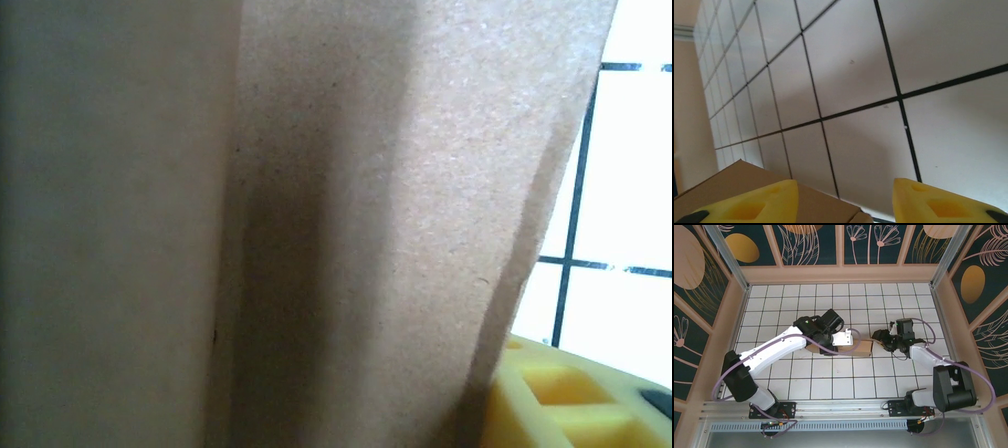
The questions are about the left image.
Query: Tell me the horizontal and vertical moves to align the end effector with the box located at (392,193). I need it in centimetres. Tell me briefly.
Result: 0.8 centimetres right and 4.6 centimetres up.
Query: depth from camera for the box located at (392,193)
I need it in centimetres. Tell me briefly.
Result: The box located at (392,193) sits about 5.7 centimetres away.
